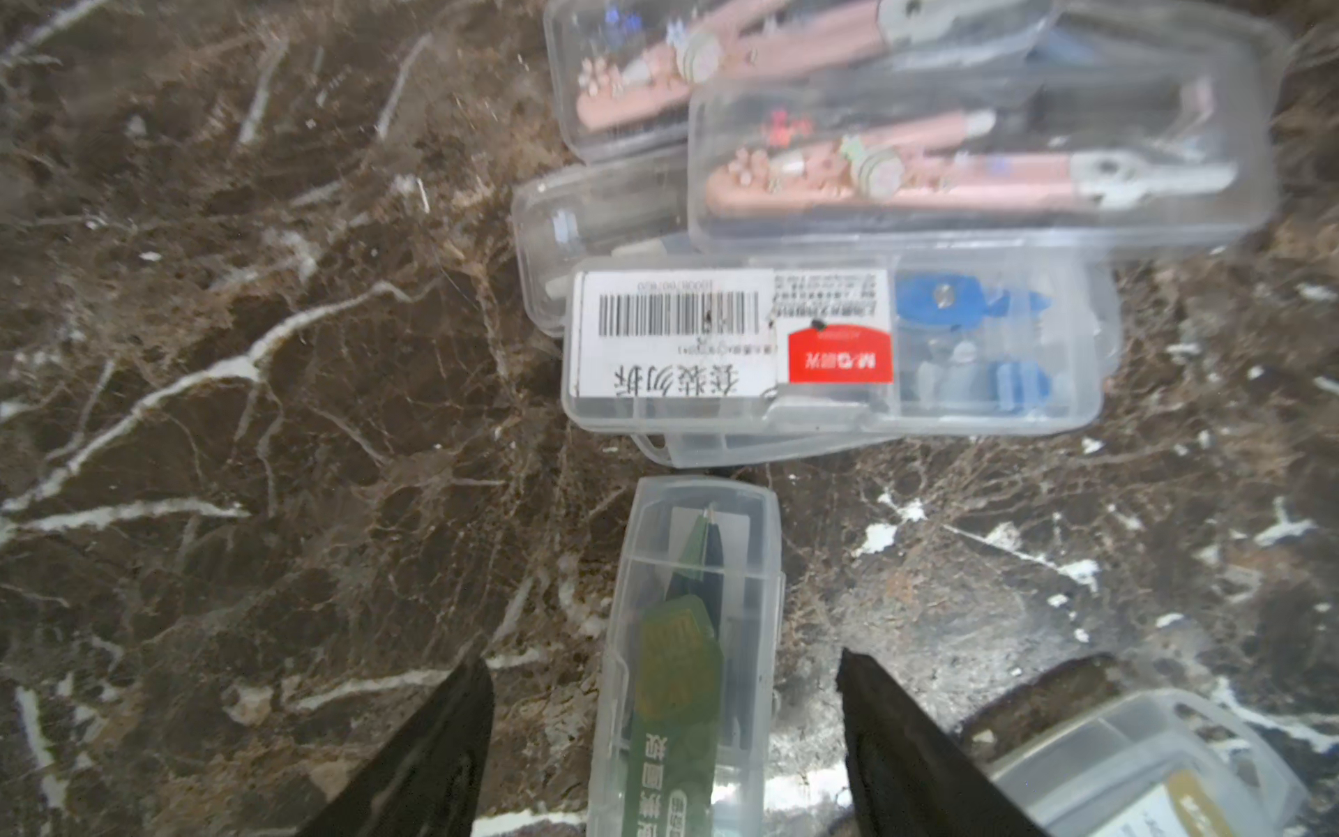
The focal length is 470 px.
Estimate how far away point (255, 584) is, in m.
0.151
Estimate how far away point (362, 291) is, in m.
0.161
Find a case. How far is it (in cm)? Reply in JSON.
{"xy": [736, 579], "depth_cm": 13.7}
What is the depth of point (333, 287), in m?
0.162
